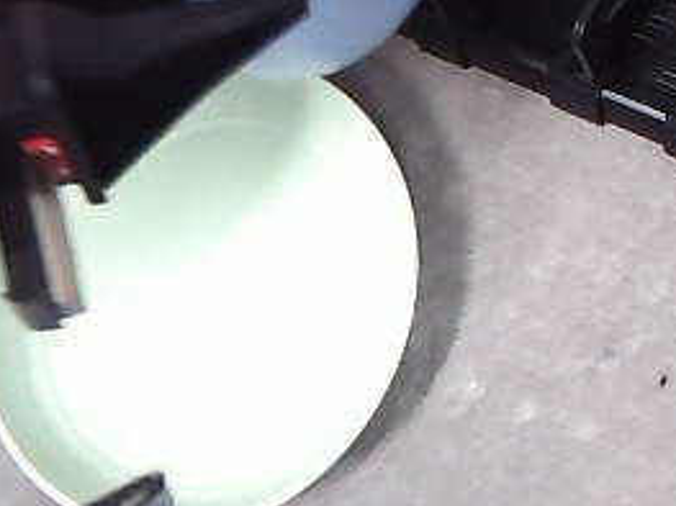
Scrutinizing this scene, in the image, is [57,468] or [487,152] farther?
[57,468]

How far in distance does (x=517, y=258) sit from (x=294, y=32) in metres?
0.128

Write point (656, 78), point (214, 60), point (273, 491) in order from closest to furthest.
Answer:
point (214, 60) < point (656, 78) < point (273, 491)

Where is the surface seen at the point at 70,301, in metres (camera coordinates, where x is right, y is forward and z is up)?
(-0.076, 0.356, -0.014)

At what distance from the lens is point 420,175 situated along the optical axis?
18.74 inches

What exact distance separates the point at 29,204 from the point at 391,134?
17.6 cm

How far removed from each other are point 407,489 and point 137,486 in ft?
1.095

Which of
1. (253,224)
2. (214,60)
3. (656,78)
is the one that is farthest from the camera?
(253,224)

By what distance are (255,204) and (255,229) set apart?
1.1cm

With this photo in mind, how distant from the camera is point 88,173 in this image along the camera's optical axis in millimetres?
358

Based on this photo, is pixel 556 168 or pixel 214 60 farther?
pixel 556 168

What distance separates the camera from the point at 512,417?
0.437m

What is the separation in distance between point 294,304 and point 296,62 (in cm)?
11.3

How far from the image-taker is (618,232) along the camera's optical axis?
17.15 inches

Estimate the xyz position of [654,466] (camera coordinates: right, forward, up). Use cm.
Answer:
(11.5, 41.0, -7.8)

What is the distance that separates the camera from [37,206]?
352 millimetres

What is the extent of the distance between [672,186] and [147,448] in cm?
24.1

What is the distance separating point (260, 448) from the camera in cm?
47.8

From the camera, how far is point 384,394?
0.456m

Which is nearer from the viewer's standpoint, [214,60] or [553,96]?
[214,60]

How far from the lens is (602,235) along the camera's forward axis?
0.438 m

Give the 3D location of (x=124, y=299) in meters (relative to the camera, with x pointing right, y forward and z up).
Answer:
(-0.090, 0.519, -0.020)

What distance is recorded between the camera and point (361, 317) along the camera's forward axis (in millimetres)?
470
